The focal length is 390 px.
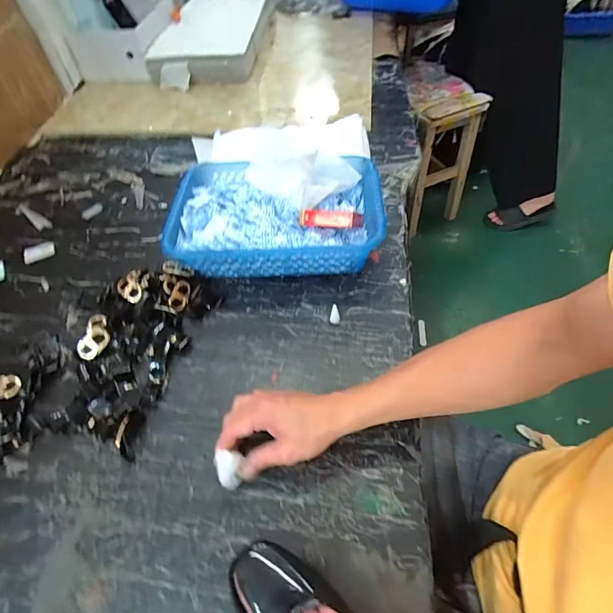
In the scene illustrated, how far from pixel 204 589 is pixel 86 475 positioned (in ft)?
0.63

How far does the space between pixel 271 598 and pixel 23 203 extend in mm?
873

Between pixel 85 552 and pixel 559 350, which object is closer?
pixel 559 350

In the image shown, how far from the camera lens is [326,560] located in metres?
0.39

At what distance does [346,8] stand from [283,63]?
1.246 feet

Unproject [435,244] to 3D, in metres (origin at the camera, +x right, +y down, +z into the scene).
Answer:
(0.554, -0.267, 1.666)

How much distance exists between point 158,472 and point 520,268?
172.1cm

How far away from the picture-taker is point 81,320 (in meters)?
0.60

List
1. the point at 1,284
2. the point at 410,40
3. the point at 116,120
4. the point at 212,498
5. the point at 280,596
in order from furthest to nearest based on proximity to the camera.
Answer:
1. the point at 410,40
2. the point at 116,120
3. the point at 1,284
4. the point at 212,498
5. the point at 280,596

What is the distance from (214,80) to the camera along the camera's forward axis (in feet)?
3.54

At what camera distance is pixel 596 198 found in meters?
1.71

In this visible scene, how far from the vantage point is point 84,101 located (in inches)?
43.69

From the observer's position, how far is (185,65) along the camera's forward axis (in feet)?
3.31

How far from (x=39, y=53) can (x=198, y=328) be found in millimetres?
994

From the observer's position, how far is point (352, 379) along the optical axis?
1.680 ft

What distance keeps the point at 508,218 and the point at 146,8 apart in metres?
1.57

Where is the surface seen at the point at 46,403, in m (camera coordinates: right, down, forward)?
(-0.348, 0.129, 0.520)

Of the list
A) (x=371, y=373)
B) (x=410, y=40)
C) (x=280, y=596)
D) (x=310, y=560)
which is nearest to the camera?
(x=280, y=596)

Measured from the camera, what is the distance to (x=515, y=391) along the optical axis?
0.39 metres

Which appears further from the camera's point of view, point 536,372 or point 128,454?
point 128,454

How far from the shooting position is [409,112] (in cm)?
88.8

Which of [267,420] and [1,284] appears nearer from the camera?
[267,420]

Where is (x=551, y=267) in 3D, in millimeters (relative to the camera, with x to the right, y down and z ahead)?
(1049, -167, 1662)
